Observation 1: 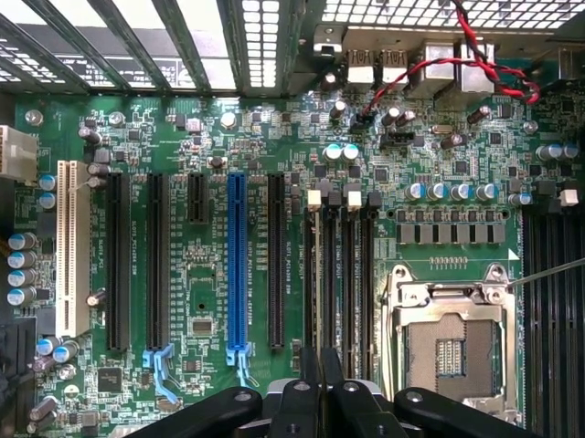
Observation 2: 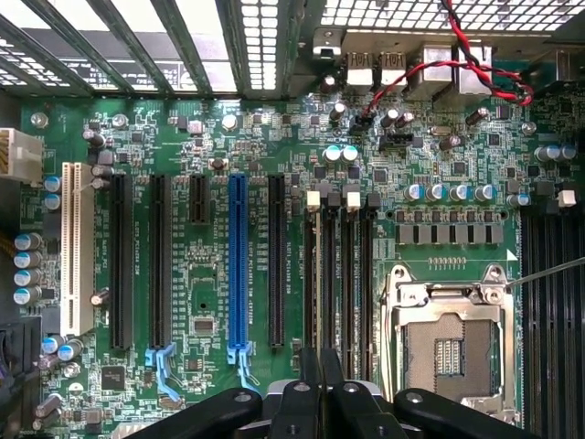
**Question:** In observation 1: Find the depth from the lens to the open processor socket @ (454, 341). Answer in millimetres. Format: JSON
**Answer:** {"result_mm": 196}

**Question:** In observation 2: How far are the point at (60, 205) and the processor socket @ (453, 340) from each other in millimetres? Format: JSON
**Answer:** {"result_mm": 222}

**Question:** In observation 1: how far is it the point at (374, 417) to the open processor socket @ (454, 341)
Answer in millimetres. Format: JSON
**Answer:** {"result_mm": 126}

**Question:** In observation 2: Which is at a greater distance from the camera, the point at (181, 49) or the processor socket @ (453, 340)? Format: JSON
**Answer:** {"result": "processor socket @ (453, 340)"}

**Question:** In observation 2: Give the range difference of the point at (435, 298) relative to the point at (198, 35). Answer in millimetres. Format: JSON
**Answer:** {"result_mm": 62}

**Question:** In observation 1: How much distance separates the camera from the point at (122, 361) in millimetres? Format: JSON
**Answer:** {"result_mm": 187}

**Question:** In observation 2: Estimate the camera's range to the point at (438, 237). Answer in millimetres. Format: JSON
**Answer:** {"result_mm": 197}

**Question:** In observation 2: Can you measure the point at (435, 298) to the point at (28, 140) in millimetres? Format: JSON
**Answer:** {"result_mm": 227}

